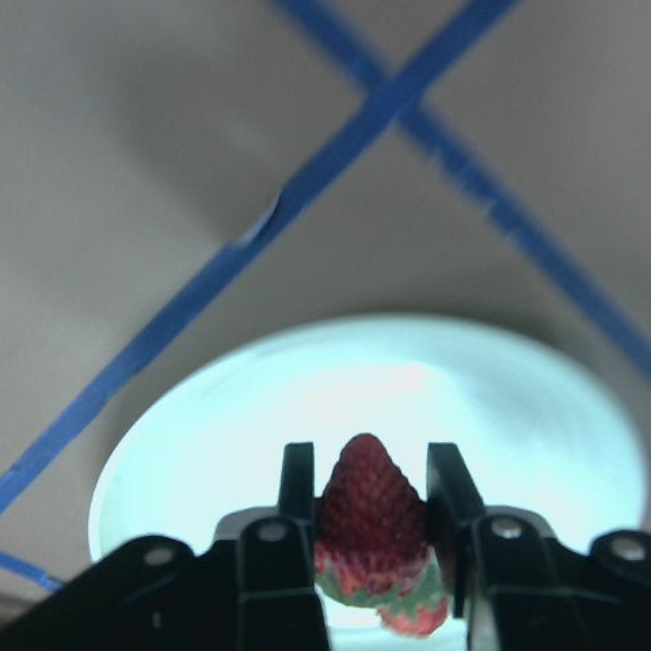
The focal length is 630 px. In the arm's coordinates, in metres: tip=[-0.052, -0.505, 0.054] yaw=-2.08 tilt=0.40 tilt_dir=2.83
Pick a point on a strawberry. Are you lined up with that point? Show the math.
Strawberry: pixel (373, 552)
Spot straight below the gripper: (373, 477)
Error right in the image ~ -0.003 m
Error up in the image ~ 0.002 m
Image right, in the arm's axes = (cos(yaw), sin(yaw)) = (cos(-2.08), sin(-2.08)) = (-0.487, -0.873)
Image up, in the arm's axes = (-sin(yaw), cos(yaw)) = (0.873, -0.487)
Move = error right * image right + error up * image up = -0.003 * (-0.487, -0.873) + 0.002 * (0.873, -0.487) = (0.003, 0.002) m
New position = tip + move = (-0.052, -0.505) + (0.003, 0.002) = (-0.049, -0.503) m
Distance to move = sqrt(0.003**2 + 0.002**2) = 0.004 m
Lined up (within 0.02 m)? 0.004 < 0.02, so yes
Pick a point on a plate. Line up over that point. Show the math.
Plate: pixel (544, 437)
Spot straight below the gripper: (373, 477)
Error right in the image ~ 0.068 m
Error up in the image ~ -0.041 m, after correcting for the viewing angle (in raw pixels, the point is above the landing spot)
Image right, in the arm's axes = (cos(yaw), sin(yaw)) = (cos(-2.08), sin(-2.08)) = (-0.487, -0.873)
Image up, in the arm's axes = (-sin(yaw), cos(yaw)) = (0.873, -0.487)
Move = error right * image right + error up * image up = 0.068 * (-0.487, -0.873) + (-0.041) * (0.873, -0.487) = (-0.069, -0.039) m
New position = tip + move = (-0.052, -0.505) + (-0.069, -0.039) = (-0.121, -0.544) m
Distance to move = sqrt((-0.069)**2 + (-0.039)**2) = 0.079 m
Lined up already (within 0.02 m)? 0.079 >= 0.02, so no
